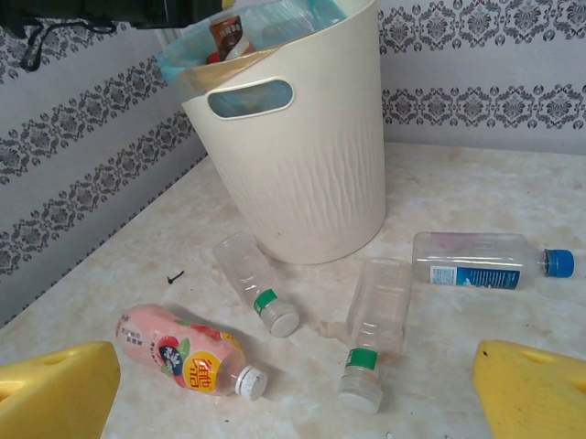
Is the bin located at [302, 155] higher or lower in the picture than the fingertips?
higher
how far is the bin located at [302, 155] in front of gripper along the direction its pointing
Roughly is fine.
about 31 cm
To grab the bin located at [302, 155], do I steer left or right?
right
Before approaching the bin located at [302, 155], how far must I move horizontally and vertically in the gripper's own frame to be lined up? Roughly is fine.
1 cm to the right; 3 cm down
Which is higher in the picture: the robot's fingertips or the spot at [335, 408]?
the robot's fingertips
